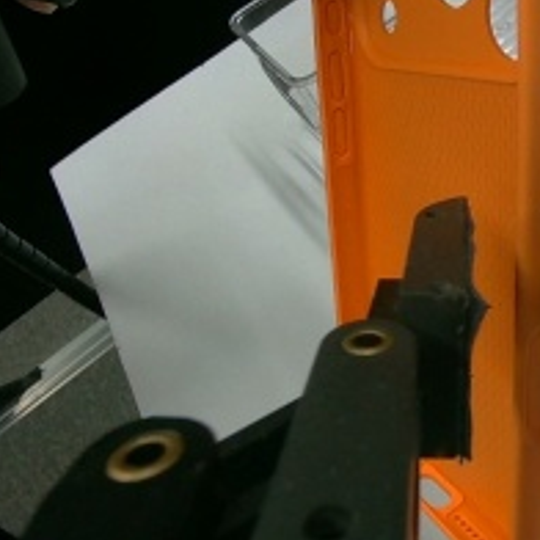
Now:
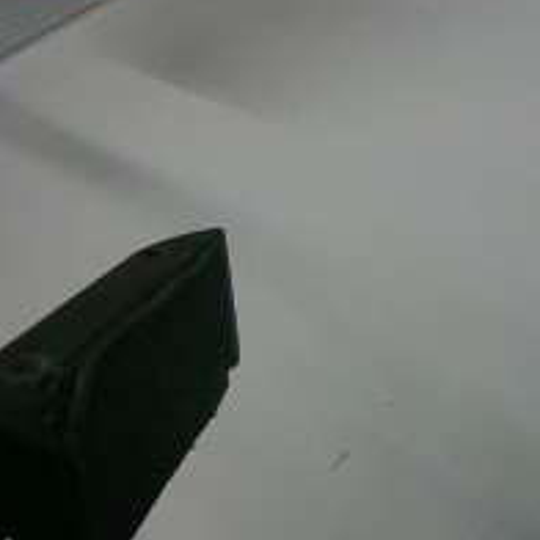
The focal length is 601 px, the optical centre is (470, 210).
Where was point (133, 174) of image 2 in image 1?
out of view
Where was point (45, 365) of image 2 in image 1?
on the gripper
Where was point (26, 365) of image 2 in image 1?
on the gripper
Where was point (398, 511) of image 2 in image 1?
out of view
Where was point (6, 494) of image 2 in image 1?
on the gripper
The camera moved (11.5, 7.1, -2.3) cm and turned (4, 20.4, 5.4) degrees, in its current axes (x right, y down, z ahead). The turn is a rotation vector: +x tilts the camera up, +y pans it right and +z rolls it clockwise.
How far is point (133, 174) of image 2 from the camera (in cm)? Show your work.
Match in image 1: out of view, so can't triangulate
Estimated depth ≈ 23.8 cm
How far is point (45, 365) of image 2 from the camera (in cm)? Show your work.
Match in image 1: it moves with the camera, so can't triangulate
Estimated depth ≈ 5.5 cm
